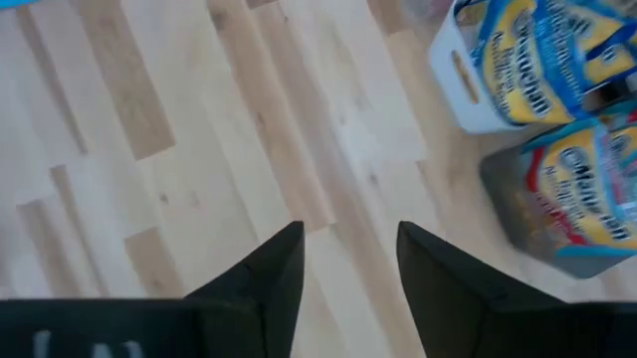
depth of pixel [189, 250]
approximately 14 in
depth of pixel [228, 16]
approximately 14 in
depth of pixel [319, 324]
approximately 14 in
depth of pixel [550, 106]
approximately 10 in
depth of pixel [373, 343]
approximately 14 in
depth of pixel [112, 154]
approximately 14 in
